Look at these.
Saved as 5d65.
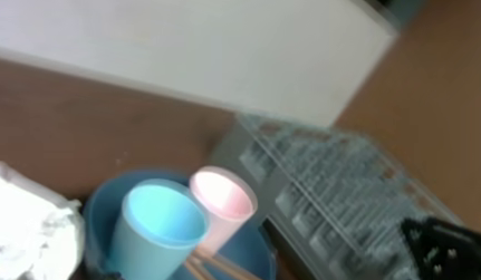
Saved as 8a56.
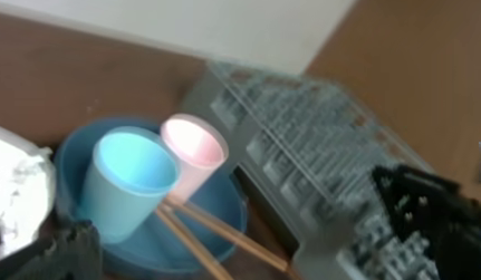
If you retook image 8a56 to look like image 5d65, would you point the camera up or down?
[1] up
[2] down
1
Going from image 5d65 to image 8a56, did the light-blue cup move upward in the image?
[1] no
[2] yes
2
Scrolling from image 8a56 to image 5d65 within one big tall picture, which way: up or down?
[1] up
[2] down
1
